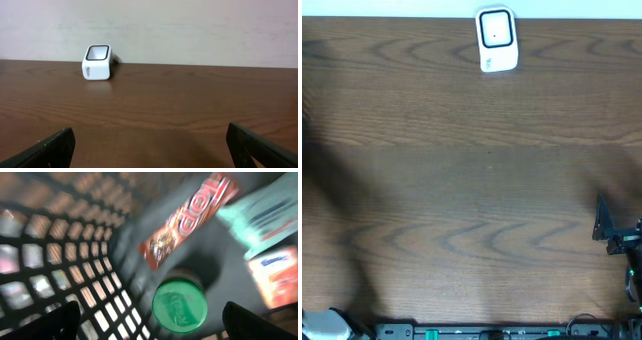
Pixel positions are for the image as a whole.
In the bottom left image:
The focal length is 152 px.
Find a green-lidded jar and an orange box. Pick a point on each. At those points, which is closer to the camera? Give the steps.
Green-lidded jar: at (180, 303), depth: about 17.6 cm
Orange box: at (274, 273), depth: about 19.9 cm
Compare the depths: 17.6 < 19.9
Closer: green-lidded jar
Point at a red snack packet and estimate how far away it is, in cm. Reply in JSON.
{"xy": [189, 218], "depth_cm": 22.3}
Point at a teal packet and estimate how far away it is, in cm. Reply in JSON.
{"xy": [260, 214], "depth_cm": 19.8}
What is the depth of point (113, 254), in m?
0.274
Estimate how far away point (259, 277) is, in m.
0.208
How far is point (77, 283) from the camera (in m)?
0.187
